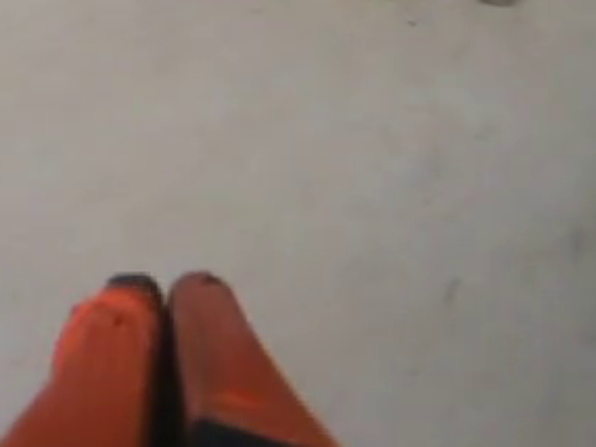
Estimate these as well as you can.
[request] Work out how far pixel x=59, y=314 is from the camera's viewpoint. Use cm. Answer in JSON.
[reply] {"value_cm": 29.7}
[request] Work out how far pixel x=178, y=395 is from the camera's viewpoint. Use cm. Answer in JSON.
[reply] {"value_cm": 9.5}
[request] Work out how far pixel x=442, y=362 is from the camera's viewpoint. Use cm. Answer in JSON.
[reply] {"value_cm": 30.6}
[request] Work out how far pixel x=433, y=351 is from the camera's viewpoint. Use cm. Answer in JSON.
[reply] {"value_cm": 30.6}
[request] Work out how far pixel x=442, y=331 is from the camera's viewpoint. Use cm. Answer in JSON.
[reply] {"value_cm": 30.8}
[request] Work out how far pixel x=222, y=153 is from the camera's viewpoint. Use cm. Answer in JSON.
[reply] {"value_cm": 31.2}
